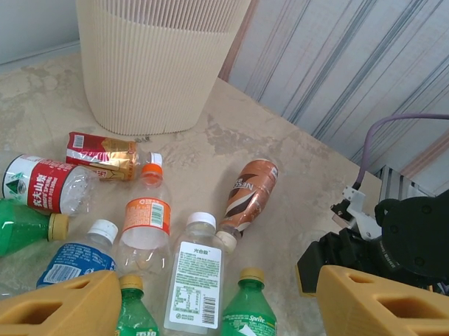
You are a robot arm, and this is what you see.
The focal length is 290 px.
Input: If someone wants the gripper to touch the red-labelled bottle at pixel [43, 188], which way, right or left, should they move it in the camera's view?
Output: left
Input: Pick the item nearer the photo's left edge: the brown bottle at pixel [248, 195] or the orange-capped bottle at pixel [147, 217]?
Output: the orange-capped bottle
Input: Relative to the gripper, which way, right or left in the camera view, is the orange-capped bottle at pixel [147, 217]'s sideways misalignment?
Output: left
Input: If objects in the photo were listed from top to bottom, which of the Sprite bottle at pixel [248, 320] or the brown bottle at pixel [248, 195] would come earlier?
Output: the brown bottle
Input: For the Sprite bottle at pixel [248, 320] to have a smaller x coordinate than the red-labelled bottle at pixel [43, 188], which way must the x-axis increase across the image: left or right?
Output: left
